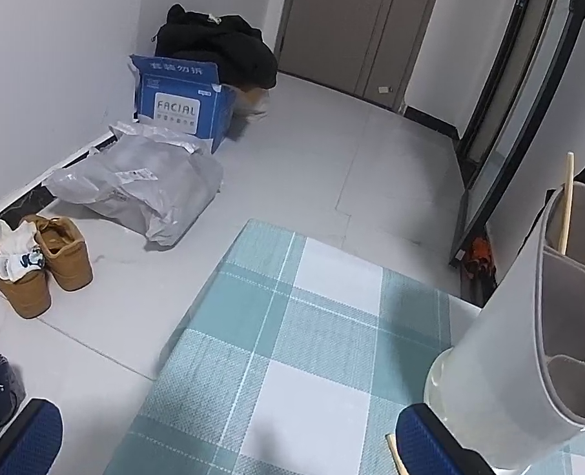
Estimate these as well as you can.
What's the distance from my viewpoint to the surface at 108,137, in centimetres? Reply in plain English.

Relative to the camera, the surface at 108,137 sits at a depth of 111.4 cm.

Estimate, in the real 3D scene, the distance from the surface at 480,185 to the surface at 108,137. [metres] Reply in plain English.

Measured in 3D, the distance from the surface at 480,185 to the surface at 108,137 is 1.324 m.

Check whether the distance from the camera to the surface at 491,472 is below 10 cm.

Yes

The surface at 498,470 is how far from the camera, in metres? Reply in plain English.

The depth of the surface at 498,470 is 0.204 m.

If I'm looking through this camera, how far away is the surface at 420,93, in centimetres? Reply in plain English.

Seen from the camera, the surface at 420,93 lies at a depth of 229.7 cm.

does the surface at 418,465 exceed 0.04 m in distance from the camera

Yes

